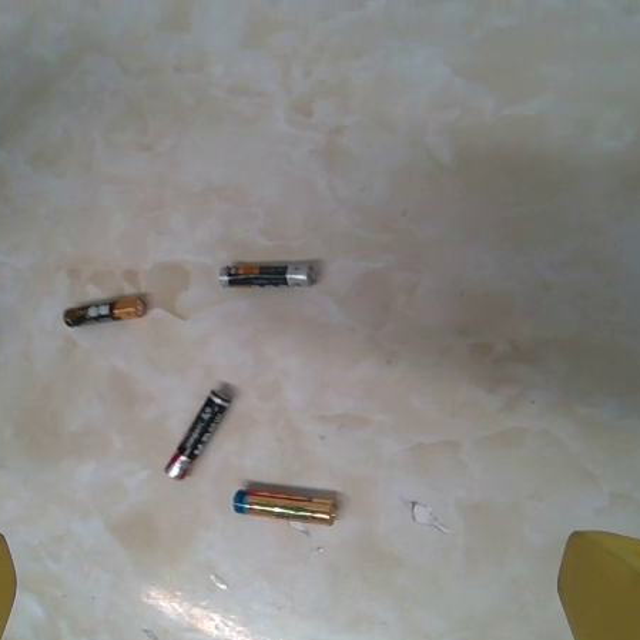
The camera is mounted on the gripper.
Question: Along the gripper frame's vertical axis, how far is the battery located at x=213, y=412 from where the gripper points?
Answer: down: 6.0 centimeters

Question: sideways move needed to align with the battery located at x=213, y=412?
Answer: left: 3.1 centimeters

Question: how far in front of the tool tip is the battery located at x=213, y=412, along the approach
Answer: 14.1 centimeters

